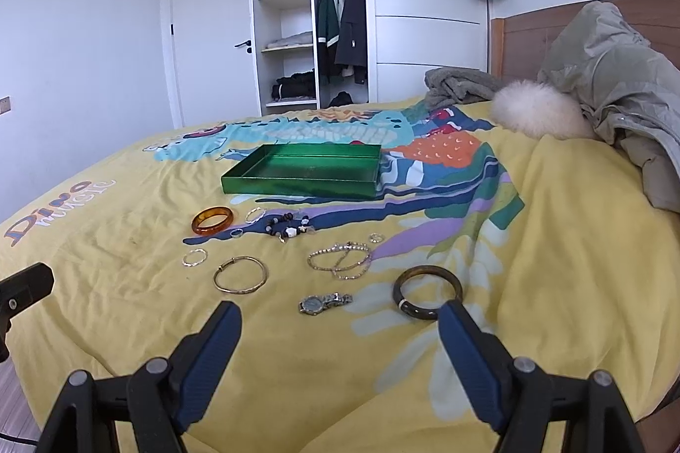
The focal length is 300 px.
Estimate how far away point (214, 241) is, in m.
0.43
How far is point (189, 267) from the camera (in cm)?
38.3
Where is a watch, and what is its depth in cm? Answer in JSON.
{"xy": [324, 303], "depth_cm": 31.9}
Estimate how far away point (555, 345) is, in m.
0.20
